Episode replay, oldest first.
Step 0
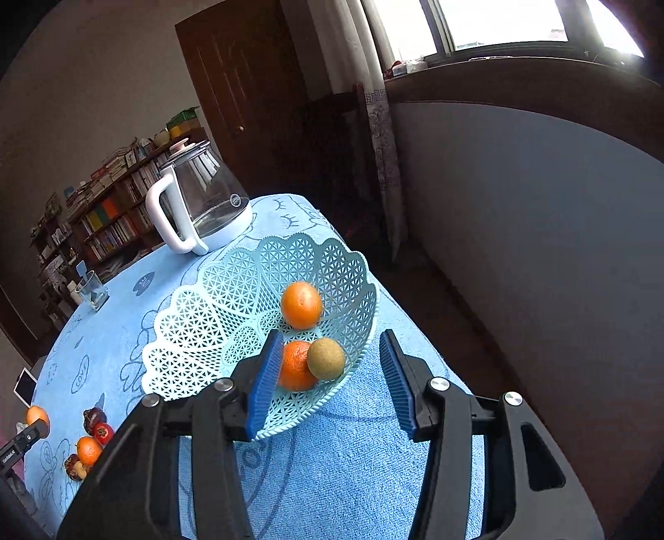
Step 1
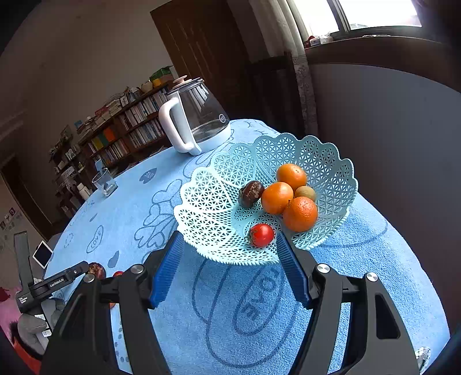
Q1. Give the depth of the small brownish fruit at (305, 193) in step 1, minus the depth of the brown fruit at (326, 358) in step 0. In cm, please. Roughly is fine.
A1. 4 cm.

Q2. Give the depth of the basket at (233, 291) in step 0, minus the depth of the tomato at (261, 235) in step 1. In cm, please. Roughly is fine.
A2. 10 cm.

